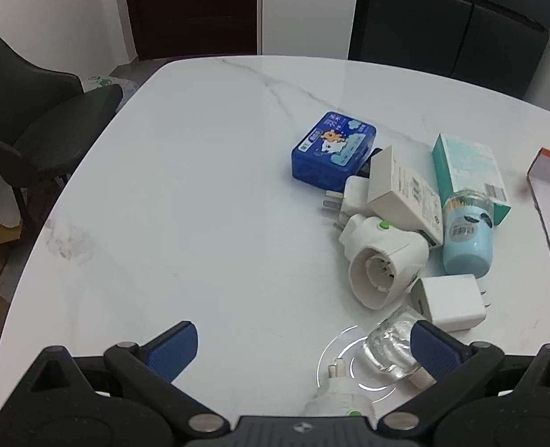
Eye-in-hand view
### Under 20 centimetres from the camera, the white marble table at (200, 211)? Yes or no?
No

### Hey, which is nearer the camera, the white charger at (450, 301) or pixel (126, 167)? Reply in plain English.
In this photo, of the white charger at (450, 301) and pixel (126, 167), the one closer to the camera is the white charger at (450, 301).

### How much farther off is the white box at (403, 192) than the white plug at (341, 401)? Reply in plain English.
The range offset of the white box at (403, 192) beyond the white plug at (341, 401) is 8 centimetres.

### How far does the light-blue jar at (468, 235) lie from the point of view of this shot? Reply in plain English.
Relative to the camera, the light-blue jar at (468, 235) sits at a depth of 23 centimetres.

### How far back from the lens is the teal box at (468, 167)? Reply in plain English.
The depth of the teal box at (468, 167) is 30 centimetres.

